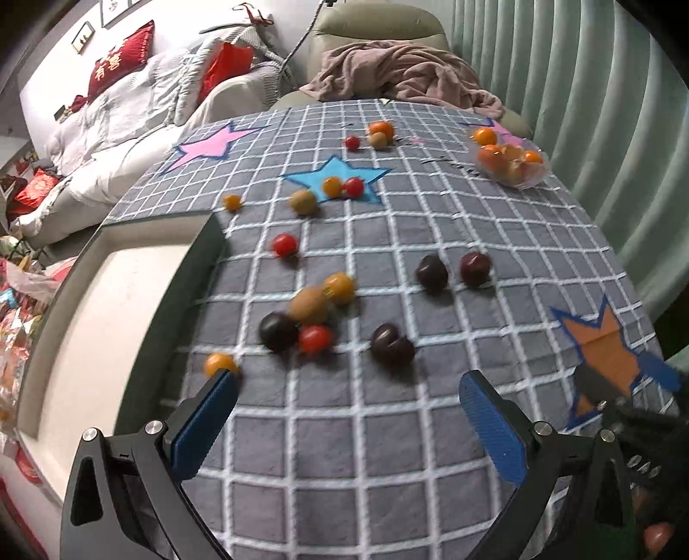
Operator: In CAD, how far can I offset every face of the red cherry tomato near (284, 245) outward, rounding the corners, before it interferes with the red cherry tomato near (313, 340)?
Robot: Approximately 71 millimetres.
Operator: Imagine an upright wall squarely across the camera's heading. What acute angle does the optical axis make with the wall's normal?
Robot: Approximately 52 deg.
